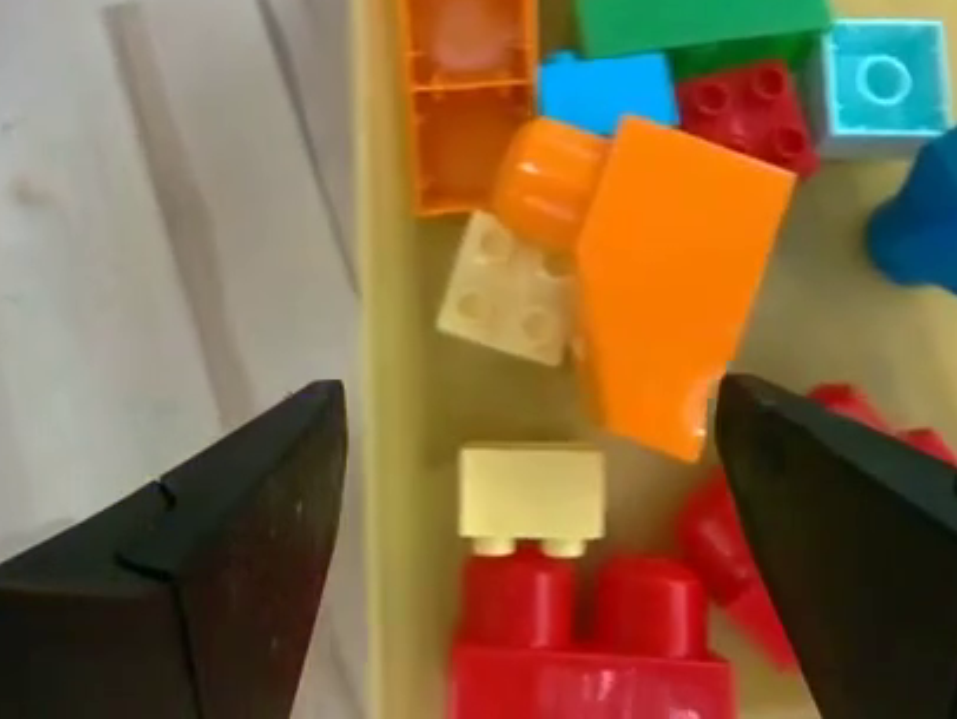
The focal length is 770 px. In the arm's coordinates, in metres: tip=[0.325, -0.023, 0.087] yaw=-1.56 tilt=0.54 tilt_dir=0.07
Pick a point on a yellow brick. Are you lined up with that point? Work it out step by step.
Yellow brick: at (531, 482)
Spot straight below the gripper: (529, 429)
Error right in the image ≈ 0.000 m
Error up in the image ≈ -0.011 m
Image right, in the arm's axes = (cos(yaw), sin(yaw)) = (cos(-1.56), sin(-1.56)) = (0.011, -1.000)
Image up, in the arm's axes = (-sin(yaw), cos(yaw)) = (1.000, 0.011)
Move = error right × image right + error up × image up = 0.000 × (0.011, -1.000) + (-0.011) × (1.000, 0.011) = (-0.011, 0.000) m
Target = tip + move = (0.325, -0.023) + (-0.011, 0.000) = (0.314, -0.023) m
Length of the move = √((-0.011)² + 0.000²) = 0.011 m
Lined up (within 0.02 m)? 0.011 < 0.02, so yes
